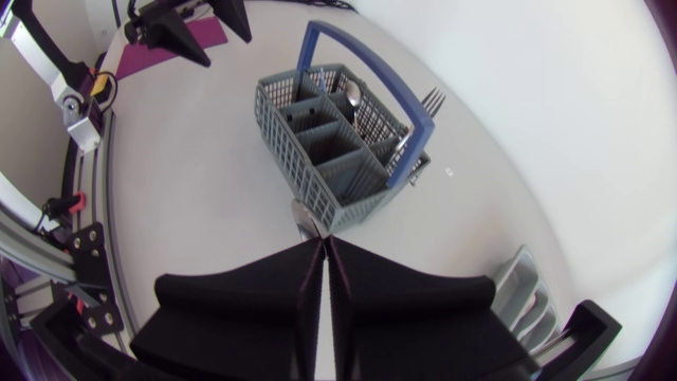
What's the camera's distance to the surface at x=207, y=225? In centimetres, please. Roughly 31.0 cm.
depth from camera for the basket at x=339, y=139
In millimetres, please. Roughly 326 mm.
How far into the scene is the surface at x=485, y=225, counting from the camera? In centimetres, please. Roughly 40.8 cm.
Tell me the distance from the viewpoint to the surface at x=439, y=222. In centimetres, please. Roughly 39.0 cm.
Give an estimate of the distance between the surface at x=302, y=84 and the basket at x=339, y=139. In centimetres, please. Roughly 11.3 cm.
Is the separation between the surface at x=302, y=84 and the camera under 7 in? No.
